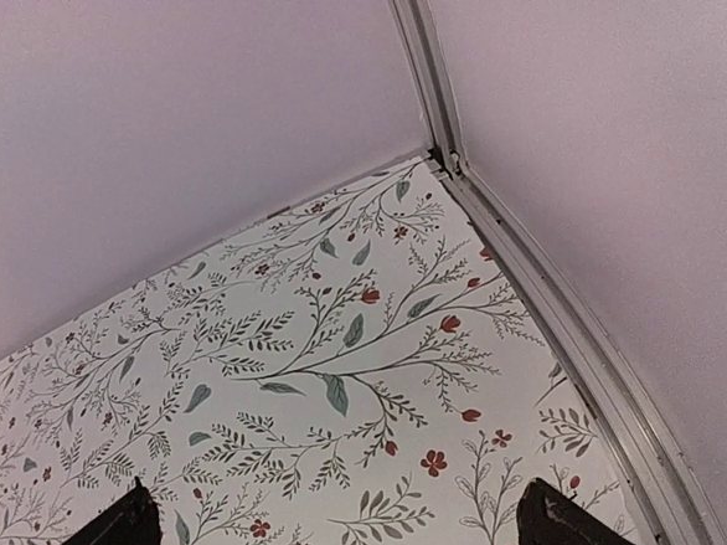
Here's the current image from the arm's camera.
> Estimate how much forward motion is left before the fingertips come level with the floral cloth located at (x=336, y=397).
7.2 in
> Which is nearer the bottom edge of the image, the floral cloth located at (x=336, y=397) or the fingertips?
the fingertips
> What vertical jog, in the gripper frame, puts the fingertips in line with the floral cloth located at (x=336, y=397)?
down by 4.4 in
